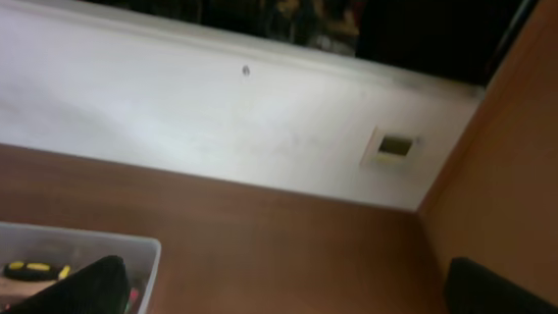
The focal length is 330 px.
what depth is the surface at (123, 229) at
29.1 inches.

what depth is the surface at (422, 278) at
31.5 inches.

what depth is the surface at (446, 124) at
32.4 inches.

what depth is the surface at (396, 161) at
35.2 inches.

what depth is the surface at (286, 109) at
31.7 inches.

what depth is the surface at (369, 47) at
30.8 inches.

